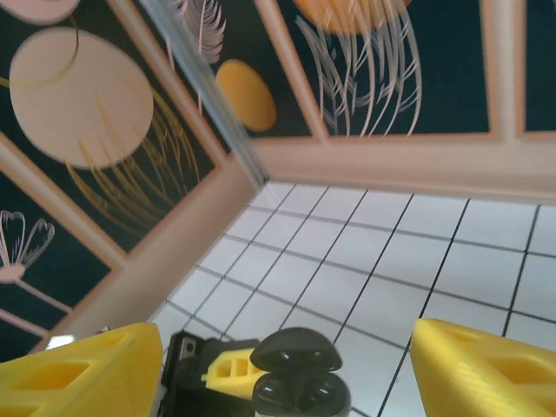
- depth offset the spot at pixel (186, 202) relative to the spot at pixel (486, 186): 244 mm
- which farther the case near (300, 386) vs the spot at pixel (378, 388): the spot at pixel (378, 388)
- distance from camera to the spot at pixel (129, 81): 714 mm
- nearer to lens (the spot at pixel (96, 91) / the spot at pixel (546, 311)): the spot at pixel (546, 311)
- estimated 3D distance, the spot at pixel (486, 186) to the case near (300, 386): 572 mm
